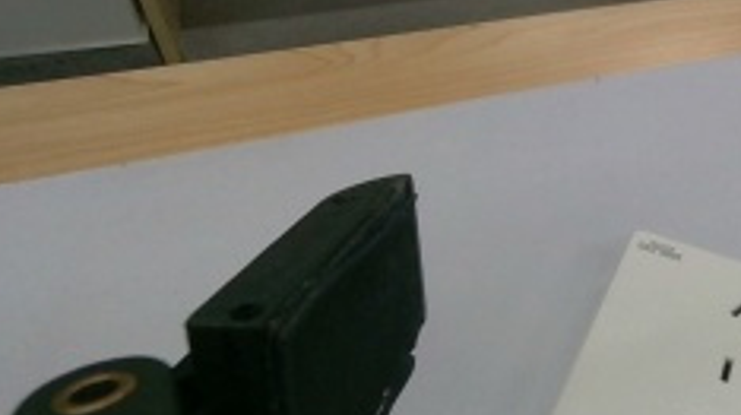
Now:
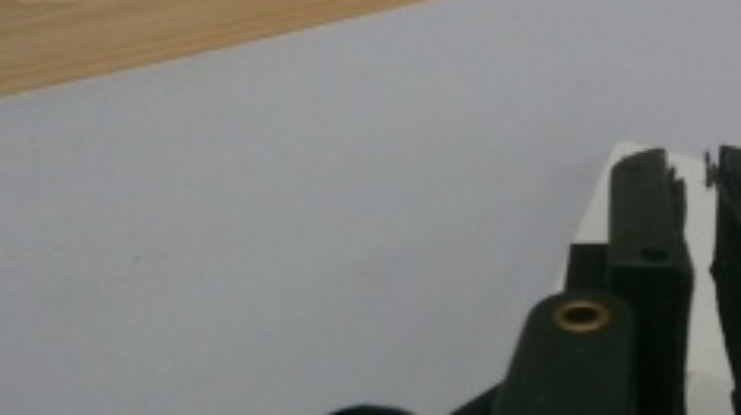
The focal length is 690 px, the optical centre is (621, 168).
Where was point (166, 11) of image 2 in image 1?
[253, 92]
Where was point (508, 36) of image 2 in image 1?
[545, 133]
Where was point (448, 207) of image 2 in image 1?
[492, 276]
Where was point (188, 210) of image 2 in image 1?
hidden
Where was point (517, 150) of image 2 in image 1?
[551, 231]
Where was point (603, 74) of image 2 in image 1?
[624, 170]
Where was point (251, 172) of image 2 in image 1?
hidden
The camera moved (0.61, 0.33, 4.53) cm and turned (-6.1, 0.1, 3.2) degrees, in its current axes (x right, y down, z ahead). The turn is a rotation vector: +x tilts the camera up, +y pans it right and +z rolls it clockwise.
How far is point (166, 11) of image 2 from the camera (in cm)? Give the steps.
In image 1: (253, 92)
Lens distortion: small
Without the rotation = (253, 92) rotated by (6.1, -0.1, -3.2) degrees = (240, 38)
Shift in x = 240 − 166 = 74 px
Pixels from centre = 240 − 621 = -381 px
Depth = (focal length × move right − pixels from centre × move ahead) ÷ shift = (690 × 0.61 − (-381) × 4.53) ÷ 74 = (420.9 − (-1725.93)) ÷ 74 = 2146.83 ÷ 74 = 29.0 cm
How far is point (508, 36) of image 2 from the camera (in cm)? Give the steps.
In image 1: (545, 133)
Lens distortion: small
Without the rotation = (545, 133) rotated by (6.1, -0.1, -3.2) degrees = (539, 63)
Shift in x = 539 − 508 = 31 px
Pixels from centre = 539 − 621 = -82 px
Depth = (focal length × move right − pixels from centre × move ahead) ÷ shift = (690 × 0.61 − (-82) × 4.53) ÷ 31 = (420.9 − (-371.46)) ÷ 31 = 792.36 ÷ 31 = 25.6 cm
